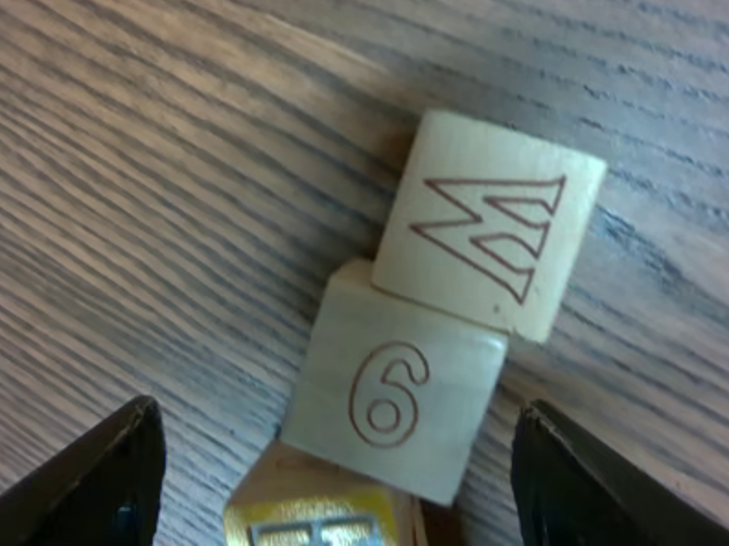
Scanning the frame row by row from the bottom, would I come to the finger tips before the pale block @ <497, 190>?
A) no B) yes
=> B) yes
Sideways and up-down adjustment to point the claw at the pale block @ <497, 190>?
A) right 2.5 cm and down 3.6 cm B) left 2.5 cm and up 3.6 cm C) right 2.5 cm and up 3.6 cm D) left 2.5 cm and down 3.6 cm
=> C) right 2.5 cm and up 3.6 cm
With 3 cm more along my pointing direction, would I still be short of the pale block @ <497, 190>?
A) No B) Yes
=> A) No
